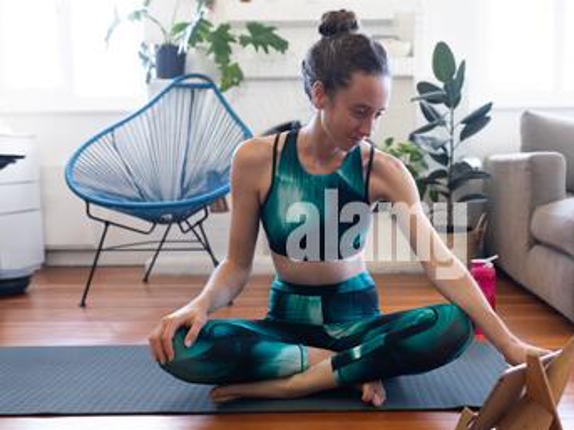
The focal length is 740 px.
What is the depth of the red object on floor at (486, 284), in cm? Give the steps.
Edge pixels: (494, 255), (492, 308)
Physical size ≈ 16.2 cm
Size in pixels = √((494 - 492)² + (308 - 255)²) = 53 px
Depth = focal length · physical size / size in pixels = 740 · 16.2 / 53 = 226.2 cm
